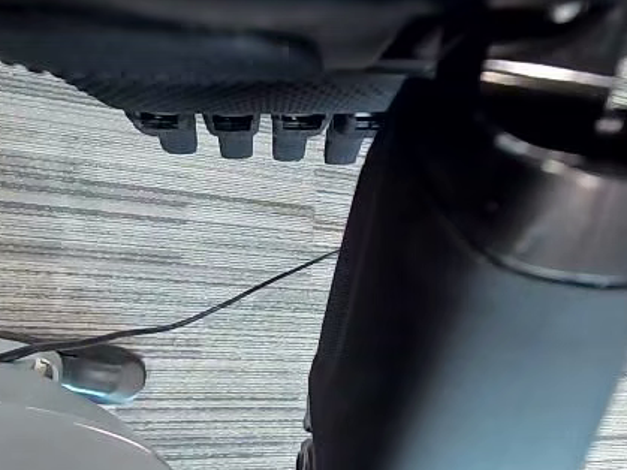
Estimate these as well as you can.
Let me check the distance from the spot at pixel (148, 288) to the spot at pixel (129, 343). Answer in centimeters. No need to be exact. 7 centimeters or so.
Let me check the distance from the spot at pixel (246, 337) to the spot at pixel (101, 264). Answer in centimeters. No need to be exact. 21 centimeters or so.
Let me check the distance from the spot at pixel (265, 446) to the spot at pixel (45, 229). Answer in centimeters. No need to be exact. 40 centimeters or so.
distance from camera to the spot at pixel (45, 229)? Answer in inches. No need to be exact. Roughly 21 inches.
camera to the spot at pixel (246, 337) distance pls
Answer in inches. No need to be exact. The camera is 24 inches from the spot at pixel (246, 337).
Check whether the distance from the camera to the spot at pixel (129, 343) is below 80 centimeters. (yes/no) Yes
